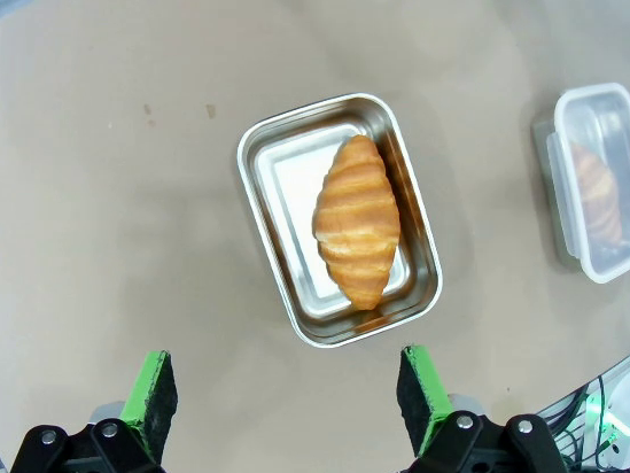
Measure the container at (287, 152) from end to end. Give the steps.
Physical size ≈ 19.1 cm
Opposite edges: (305, 106), (378, 332)
Size in pixels = √((378 - 305)² + (332 - 106)²) = 237 px
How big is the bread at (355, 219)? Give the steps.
Physical size ≈ 12.8 cm
Opposite edges: (337, 155), (378, 301)
Size in pixels = √((378 - 337)² + (301 - 155)²) = 152 px
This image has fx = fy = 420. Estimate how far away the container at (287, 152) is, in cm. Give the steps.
Depth = focal length · physical size / size in pixels = 420 · 19.1 / 237 = 33.8 cm
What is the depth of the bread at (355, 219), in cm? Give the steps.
Depth = focal length · physical size / size in pixels = 420 · 12.8 / 152 = 35.4 cm
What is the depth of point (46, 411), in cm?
38.0
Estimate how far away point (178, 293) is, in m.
0.369
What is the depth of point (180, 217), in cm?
36.1
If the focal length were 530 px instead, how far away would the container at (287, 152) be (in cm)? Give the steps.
Depth = focal length · physical size / size in pixels = 530 · 19.1 / 237 = 42.7 cm
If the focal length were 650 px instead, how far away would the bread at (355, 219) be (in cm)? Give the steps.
Depth = focal length · physical size / size in pixels = 650 · 12.8 / 152 = 54.7 cm
